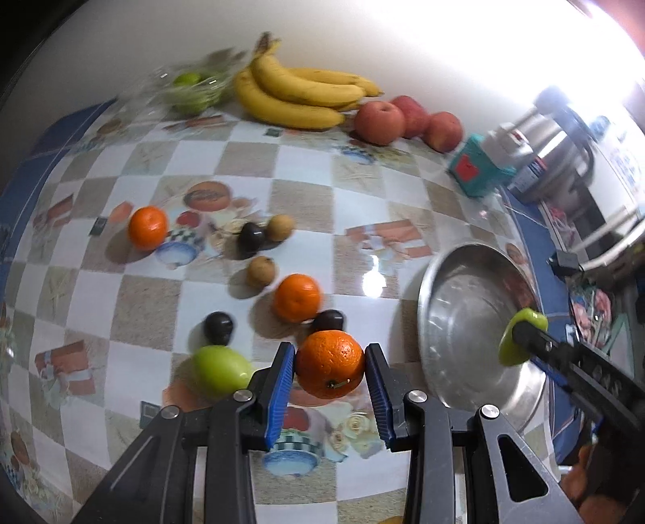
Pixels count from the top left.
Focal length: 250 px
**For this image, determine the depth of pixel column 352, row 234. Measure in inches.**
10 in from the camera.

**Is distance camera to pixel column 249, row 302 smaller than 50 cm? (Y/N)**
Y.

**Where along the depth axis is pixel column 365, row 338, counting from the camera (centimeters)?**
Roughly 21 cm from the viewpoint.

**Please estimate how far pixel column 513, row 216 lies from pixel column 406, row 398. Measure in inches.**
About 19 in, straight-line.

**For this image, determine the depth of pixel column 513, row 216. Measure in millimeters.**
I'd say 371 mm.

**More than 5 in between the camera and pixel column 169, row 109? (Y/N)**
Y.

